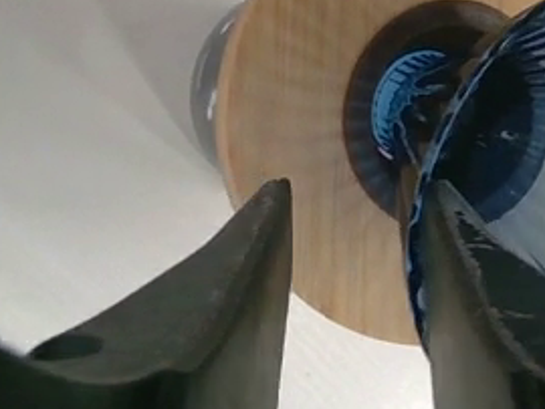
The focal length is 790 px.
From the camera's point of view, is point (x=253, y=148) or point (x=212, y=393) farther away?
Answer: point (x=253, y=148)
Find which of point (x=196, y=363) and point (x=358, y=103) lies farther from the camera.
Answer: point (x=358, y=103)
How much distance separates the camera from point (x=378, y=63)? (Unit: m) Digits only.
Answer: 0.192
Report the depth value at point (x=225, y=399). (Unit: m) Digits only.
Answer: 0.077
